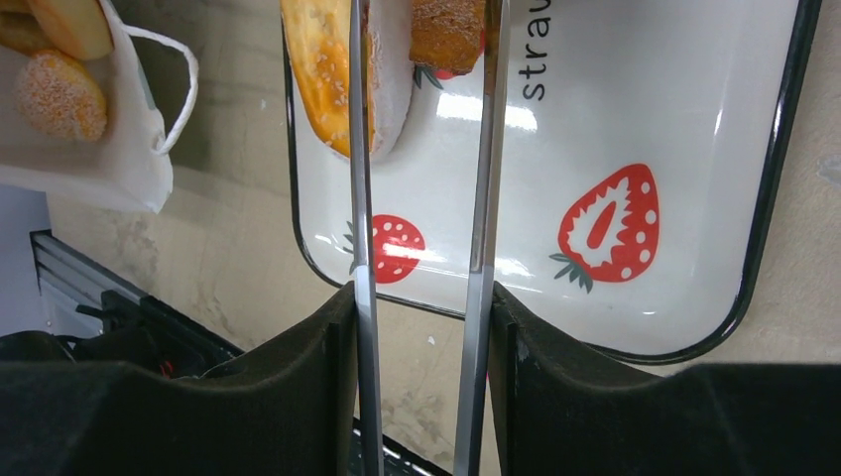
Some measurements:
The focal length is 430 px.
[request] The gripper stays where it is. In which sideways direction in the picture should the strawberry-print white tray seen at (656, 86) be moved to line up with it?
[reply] left
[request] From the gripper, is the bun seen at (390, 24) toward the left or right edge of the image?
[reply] left
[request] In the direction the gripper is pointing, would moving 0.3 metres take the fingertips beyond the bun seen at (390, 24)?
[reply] yes
